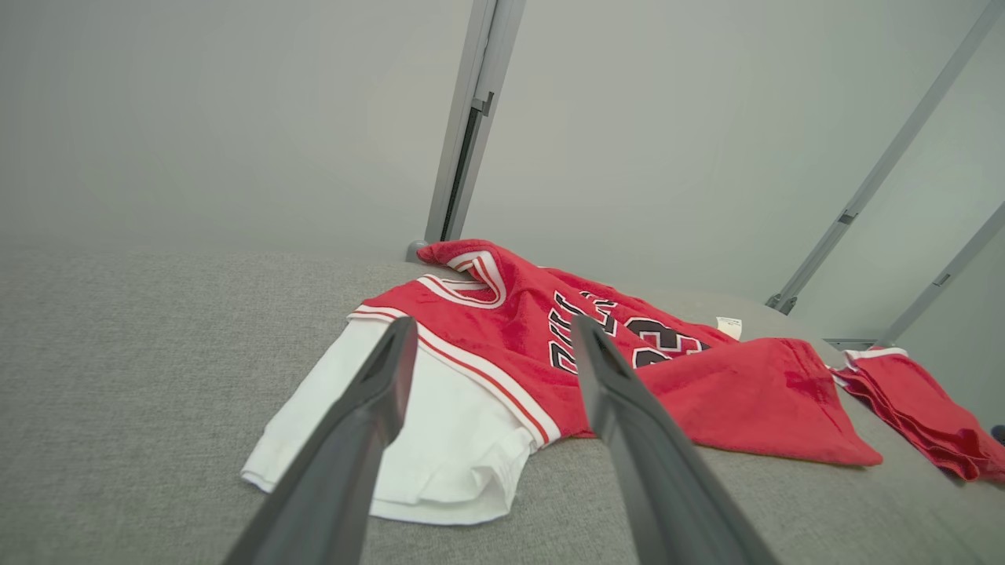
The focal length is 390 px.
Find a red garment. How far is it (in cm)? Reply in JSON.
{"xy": [748, 393], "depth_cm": 28.9}
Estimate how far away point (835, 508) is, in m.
0.241
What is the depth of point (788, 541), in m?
0.210
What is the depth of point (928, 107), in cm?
84.5
